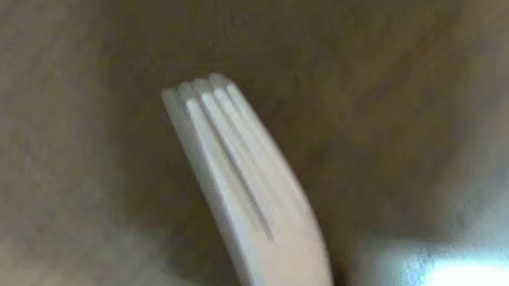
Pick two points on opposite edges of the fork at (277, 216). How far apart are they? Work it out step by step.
Real span ≈ 1.6 cm
Edges: (224, 238), (308, 204)
Span in the image = √((308 - 224)² + (238 - 204)²) = 91 px
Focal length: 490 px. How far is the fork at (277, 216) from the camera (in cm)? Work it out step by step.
Depth = focal length · real span / span in the image = 490 · 1.6 / 91 = 8.6 cm
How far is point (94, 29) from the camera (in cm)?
8.2
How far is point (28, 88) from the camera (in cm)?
8.6
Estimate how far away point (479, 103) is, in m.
0.079
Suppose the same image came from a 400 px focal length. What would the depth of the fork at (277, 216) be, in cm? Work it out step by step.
Depth = focal length · real span / span in the image = 400 · 1.6 / 91 = 7.0 cm
